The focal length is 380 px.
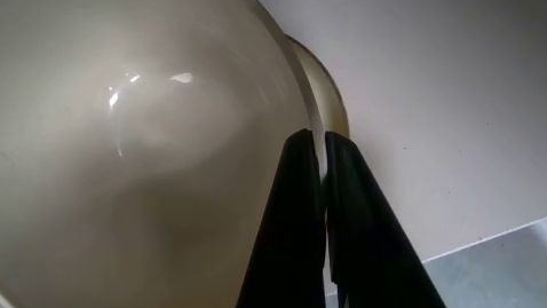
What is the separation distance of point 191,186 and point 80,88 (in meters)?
0.07

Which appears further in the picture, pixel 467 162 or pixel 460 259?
pixel 460 259

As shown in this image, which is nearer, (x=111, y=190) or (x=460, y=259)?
(x=111, y=190)

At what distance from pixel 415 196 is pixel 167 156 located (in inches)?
5.23

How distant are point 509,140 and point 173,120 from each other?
0.17 meters

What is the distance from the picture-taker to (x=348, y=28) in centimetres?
22.9

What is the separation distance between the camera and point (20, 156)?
176mm

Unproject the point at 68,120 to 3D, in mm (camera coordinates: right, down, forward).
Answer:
(-101, -16, 188)

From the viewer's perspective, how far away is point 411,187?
19.7cm

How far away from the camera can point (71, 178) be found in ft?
0.62

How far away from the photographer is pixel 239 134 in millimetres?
186

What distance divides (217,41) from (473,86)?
0.14 meters

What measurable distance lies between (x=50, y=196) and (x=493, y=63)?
235 millimetres

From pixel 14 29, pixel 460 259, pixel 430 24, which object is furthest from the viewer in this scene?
pixel 460 259

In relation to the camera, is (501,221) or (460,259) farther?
(460,259)

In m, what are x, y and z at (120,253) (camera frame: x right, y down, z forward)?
(-0.076, 0.050, 0.190)

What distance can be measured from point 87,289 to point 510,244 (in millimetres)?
552

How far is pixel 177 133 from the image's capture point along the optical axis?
197 mm

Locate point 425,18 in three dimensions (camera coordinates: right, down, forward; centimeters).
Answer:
(8.8, -7.9, 21.3)

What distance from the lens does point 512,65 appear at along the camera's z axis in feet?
0.62

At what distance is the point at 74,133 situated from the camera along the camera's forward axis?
0.19 meters

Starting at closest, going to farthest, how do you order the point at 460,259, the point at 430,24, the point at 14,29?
the point at 14,29
the point at 430,24
the point at 460,259

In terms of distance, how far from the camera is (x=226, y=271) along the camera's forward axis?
0.18 meters
